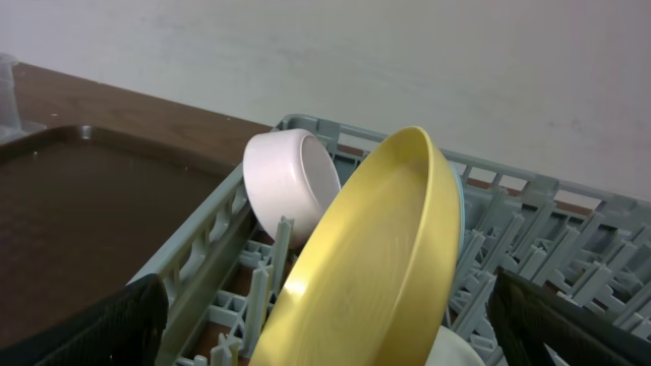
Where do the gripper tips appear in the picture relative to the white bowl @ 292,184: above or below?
Below
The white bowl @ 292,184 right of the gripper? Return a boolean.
False
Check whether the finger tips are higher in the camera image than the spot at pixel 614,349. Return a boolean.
True
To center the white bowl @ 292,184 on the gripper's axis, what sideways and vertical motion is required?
Left: 2.6 cm, down: 4.6 cm
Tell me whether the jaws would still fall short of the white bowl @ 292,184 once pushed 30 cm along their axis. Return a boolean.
False
